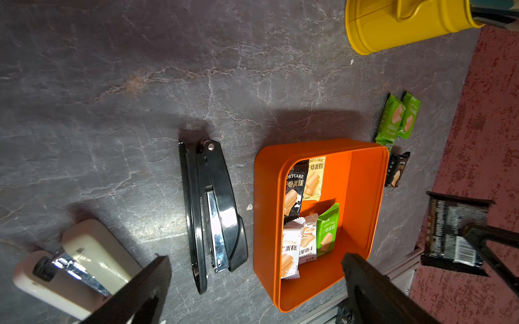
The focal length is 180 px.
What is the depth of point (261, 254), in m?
0.228
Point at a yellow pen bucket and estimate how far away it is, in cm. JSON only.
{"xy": [384, 24], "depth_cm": 20.5}
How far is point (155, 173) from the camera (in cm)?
17.2
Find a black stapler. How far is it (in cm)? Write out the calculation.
Pixel: (209, 203)
Endpoints: (205, 140), (221, 270)
Apparent size = √((221 - 205)² + (270 - 140)²) = 131 px
Real size ≈ 13.7 cm
Depth = focal length · real size / apparent size = 180 · 13.7 / 131 = 18.8 cm
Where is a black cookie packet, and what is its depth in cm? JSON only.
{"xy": [397, 160], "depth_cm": 35.8}
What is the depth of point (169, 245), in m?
0.194
